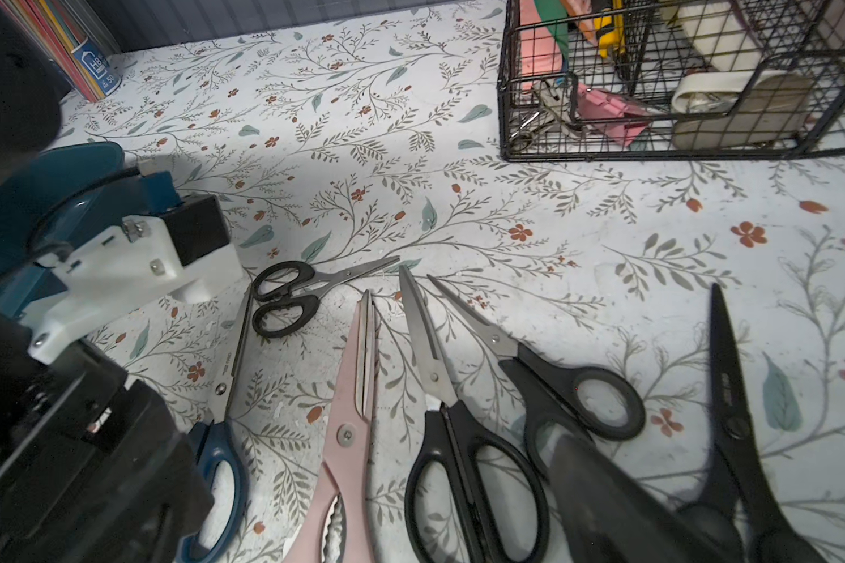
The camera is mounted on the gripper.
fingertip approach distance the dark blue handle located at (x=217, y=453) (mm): 94
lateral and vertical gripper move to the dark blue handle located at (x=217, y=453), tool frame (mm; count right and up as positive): (-101, -131)
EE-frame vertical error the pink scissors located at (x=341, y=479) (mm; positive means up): -121
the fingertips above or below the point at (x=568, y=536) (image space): above
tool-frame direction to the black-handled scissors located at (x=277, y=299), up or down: down
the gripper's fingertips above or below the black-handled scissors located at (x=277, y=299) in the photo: below
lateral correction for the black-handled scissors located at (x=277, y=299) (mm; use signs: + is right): -80
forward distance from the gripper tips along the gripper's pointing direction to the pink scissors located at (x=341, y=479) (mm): 72
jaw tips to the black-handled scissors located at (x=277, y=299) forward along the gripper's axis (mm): 186
